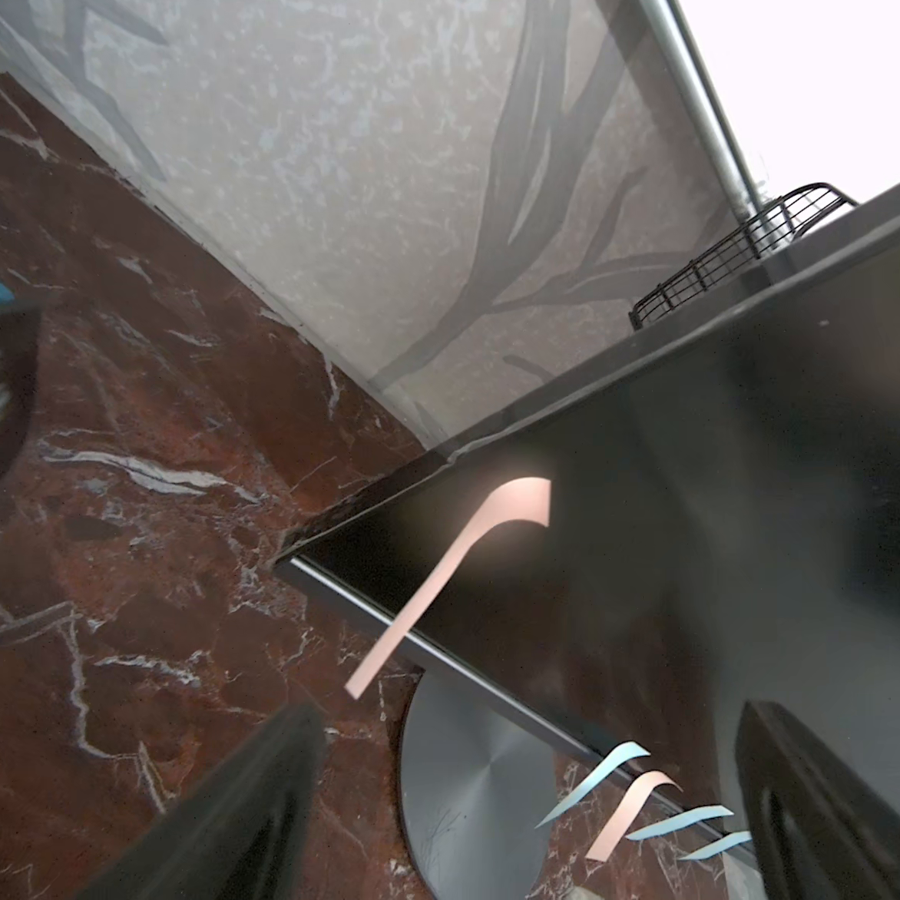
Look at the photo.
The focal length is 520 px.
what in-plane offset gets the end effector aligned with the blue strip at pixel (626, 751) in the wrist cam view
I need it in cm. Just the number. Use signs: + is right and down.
(+5.4, +18.6)
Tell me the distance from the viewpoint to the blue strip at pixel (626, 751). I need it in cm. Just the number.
28.5
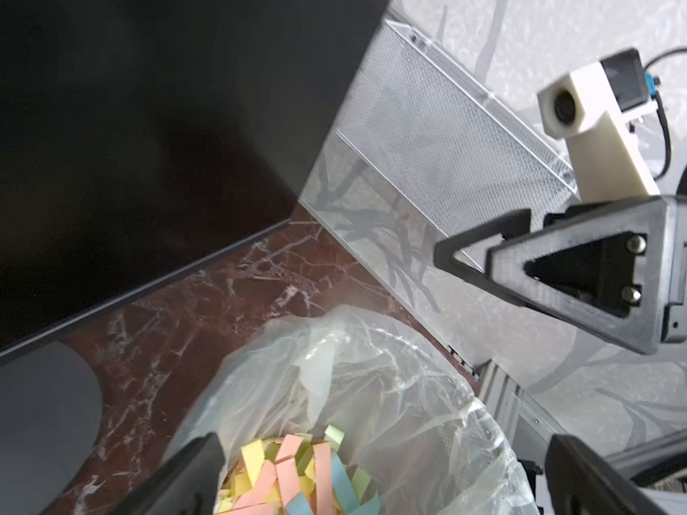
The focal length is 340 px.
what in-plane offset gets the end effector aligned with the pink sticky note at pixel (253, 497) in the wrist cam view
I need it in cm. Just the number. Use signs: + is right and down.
(-12.7, +26.2)
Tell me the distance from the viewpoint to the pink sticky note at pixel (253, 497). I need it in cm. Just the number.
33.9
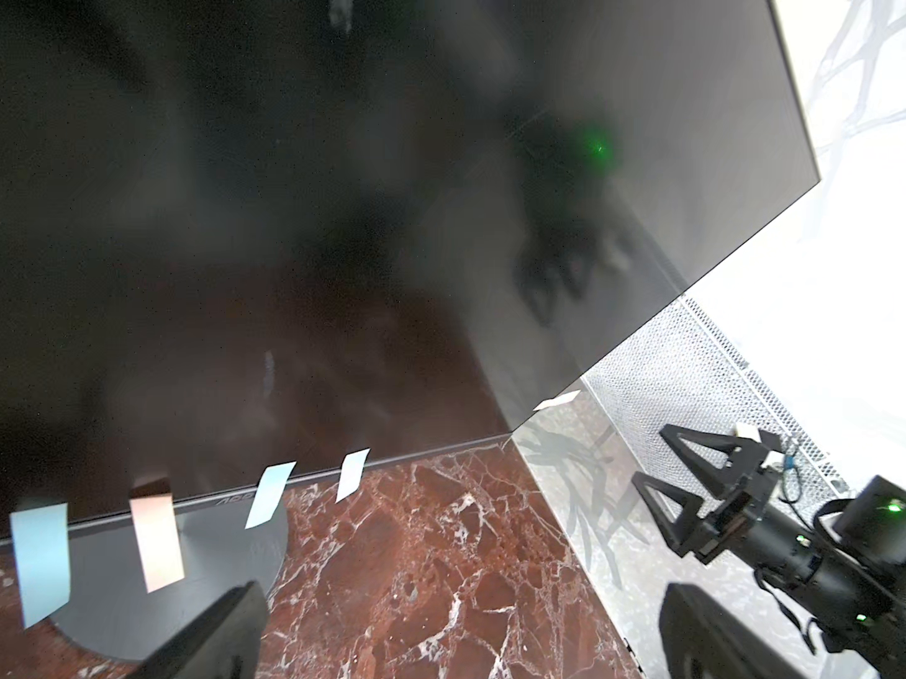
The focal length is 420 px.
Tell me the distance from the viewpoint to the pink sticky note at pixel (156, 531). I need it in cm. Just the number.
25.0
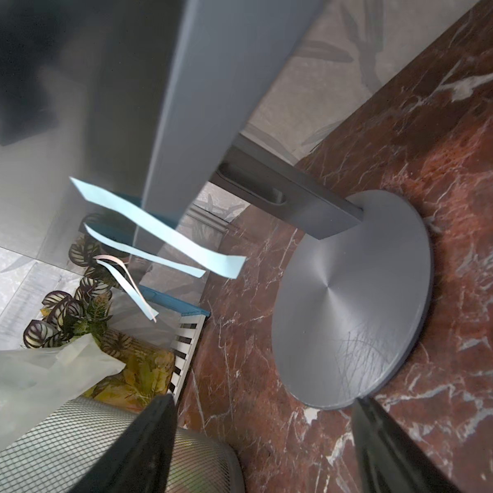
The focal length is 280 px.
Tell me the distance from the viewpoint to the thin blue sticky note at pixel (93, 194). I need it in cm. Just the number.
11.8
